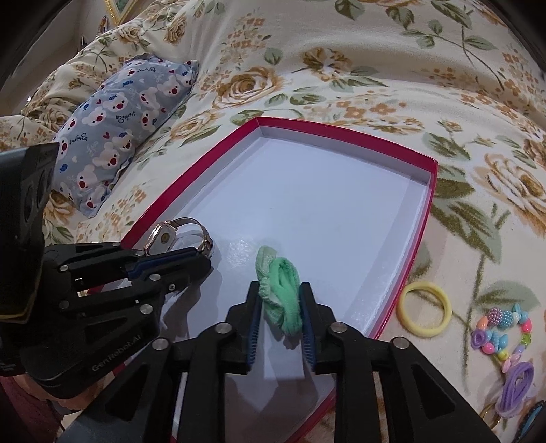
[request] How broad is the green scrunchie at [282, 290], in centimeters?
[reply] Looks like 2.3cm.
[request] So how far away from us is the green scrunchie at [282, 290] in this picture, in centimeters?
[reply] 10.7cm from the camera.
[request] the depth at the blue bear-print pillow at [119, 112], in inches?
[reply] About 14.3in from the camera.
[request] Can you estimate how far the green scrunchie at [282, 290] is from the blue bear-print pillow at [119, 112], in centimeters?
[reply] roughly 59.5cm
